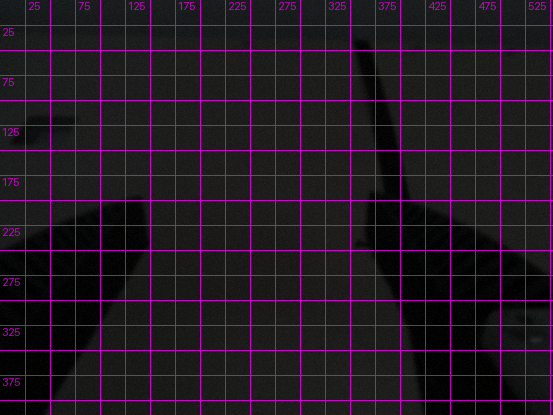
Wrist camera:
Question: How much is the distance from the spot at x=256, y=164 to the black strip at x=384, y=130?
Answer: Approx. 16.1 cm.

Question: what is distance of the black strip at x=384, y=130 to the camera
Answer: Approx. 40.2 cm.

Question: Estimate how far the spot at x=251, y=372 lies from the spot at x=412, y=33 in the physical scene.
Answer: Approx. 55.6 cm.

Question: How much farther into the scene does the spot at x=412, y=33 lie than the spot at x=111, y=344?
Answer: Approx. 28.8 cm.

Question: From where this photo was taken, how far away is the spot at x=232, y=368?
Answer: Approx. 24.9 cm.

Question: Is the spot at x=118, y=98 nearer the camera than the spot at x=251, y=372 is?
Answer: No.

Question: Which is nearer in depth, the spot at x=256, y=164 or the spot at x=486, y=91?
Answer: The spot at x=256, y=164.

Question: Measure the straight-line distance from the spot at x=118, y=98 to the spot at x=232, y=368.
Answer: Approx. 36.4 cm.

